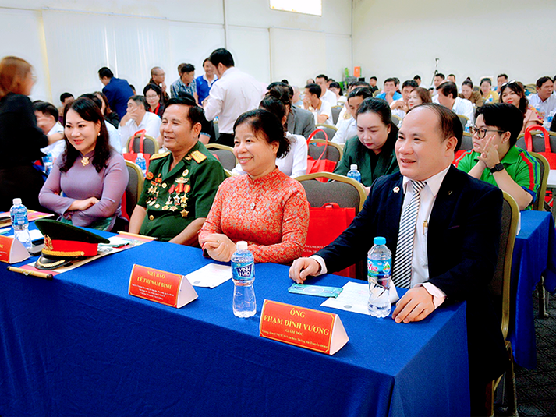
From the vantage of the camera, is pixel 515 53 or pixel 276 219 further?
pixel 515 53

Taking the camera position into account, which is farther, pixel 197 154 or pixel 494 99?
pixel 494 99

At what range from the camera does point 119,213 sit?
2.55m

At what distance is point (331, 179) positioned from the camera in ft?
6.94

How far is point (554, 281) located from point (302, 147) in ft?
5.50

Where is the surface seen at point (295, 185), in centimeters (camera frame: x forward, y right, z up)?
(175, 7, 9)

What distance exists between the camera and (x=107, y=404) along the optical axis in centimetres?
144

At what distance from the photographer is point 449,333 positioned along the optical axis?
1125 mm

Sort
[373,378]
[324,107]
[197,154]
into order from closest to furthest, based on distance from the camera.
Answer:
[373,378] → [197,154] → [324,107]

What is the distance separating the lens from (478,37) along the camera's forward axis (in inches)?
478

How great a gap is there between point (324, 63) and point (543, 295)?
11.7m

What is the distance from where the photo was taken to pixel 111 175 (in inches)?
94.8

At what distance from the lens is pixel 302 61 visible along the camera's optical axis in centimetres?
1248

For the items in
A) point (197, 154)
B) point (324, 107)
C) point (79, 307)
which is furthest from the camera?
point (324, 107)

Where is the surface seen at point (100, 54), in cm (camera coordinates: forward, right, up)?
(822, -327, 284)

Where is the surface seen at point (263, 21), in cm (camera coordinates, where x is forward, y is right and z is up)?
(1122, -37, 468)

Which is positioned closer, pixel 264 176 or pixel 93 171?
pixel 264 176

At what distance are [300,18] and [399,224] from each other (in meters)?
12.0

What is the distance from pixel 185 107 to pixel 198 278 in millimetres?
1073

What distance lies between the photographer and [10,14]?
23.0 ft

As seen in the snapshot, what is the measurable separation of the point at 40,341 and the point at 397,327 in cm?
125

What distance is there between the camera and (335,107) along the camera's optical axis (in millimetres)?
8147

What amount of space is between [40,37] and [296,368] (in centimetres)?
825
